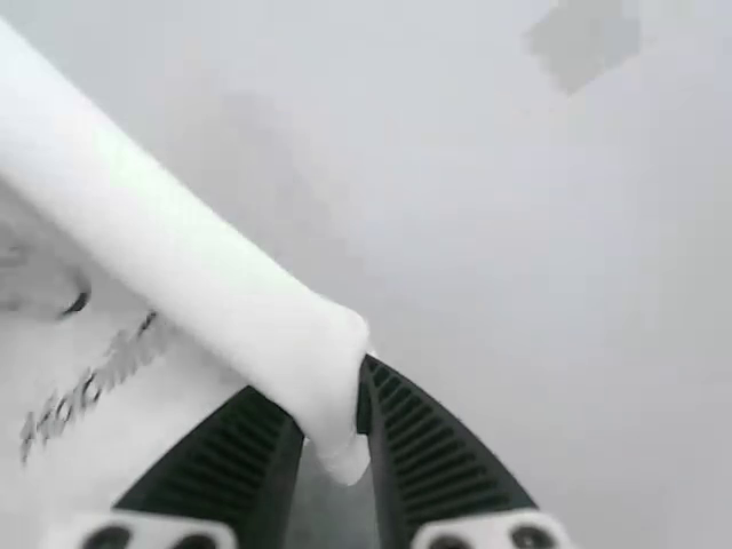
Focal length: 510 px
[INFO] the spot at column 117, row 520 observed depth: 7.1 centimeters
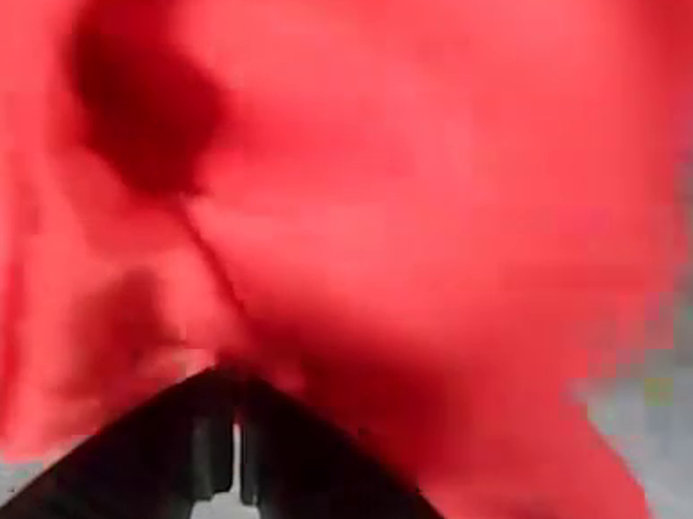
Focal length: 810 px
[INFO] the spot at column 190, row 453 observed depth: 11.6 centimeters
